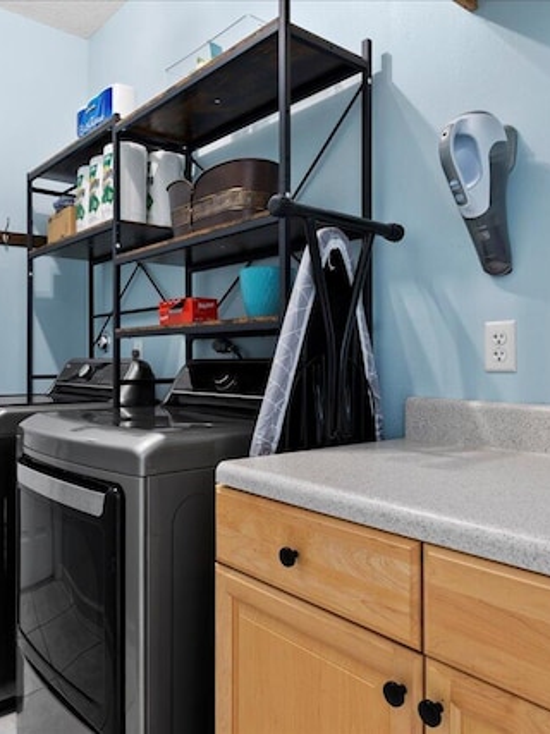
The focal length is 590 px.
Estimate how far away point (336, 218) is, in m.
1.43
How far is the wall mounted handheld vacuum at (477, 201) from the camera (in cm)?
125.5
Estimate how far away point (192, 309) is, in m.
1.80
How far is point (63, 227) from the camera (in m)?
2.56
